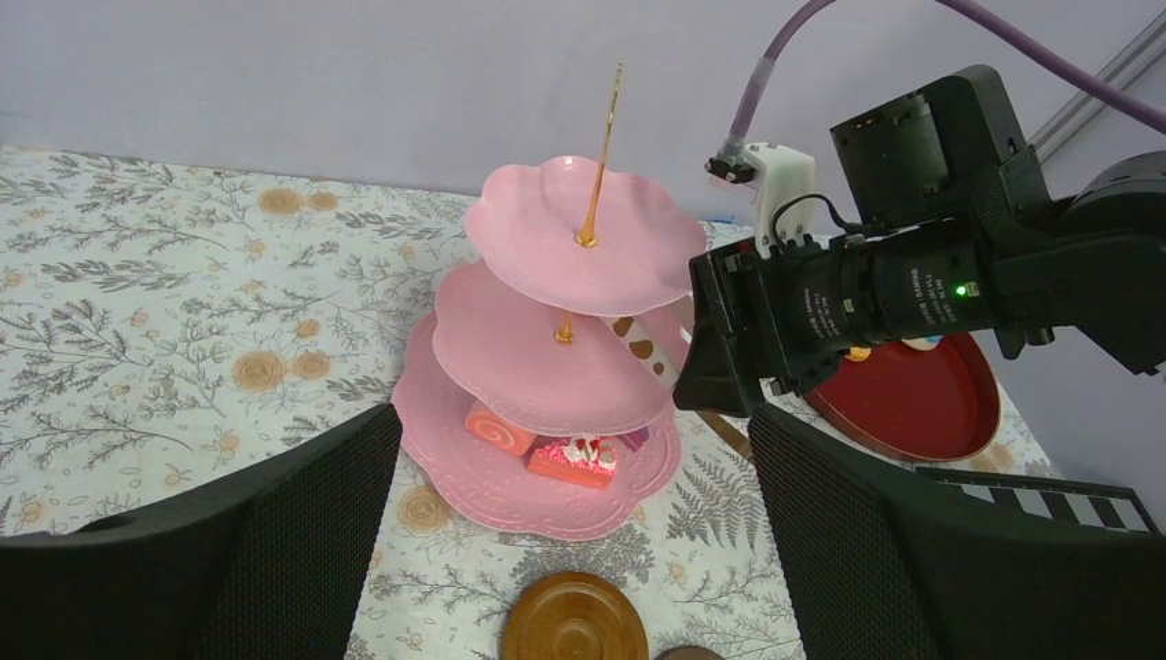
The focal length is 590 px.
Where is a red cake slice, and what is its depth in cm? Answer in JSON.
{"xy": [572, 459], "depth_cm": 48.0}
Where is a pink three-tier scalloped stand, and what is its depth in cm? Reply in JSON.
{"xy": [487, 356], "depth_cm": 42.8}
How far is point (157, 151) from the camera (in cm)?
57.5
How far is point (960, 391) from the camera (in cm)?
72.0
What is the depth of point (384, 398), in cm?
50.6
